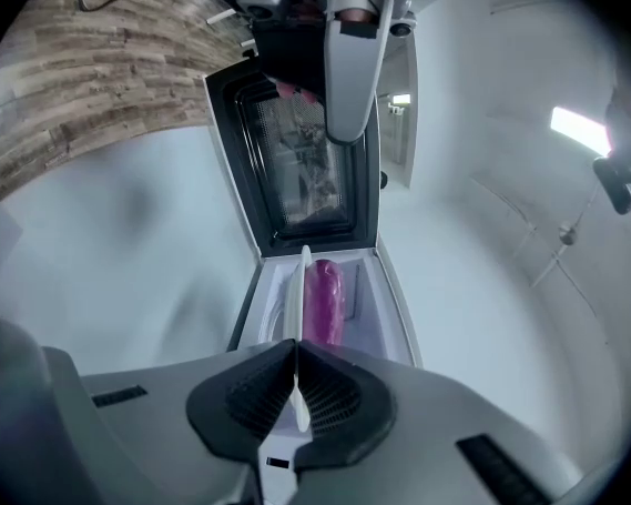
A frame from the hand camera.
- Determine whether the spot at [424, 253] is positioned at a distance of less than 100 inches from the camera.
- yes
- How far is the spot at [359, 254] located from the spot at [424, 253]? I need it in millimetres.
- 1658 millimetres
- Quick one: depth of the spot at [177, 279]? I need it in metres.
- 0.151 metres
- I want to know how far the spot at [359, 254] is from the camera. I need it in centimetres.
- 33.1 centimetres
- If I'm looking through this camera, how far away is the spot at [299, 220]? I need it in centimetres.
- 31.6 centimetres
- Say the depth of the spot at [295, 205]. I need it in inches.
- 11.8 inches
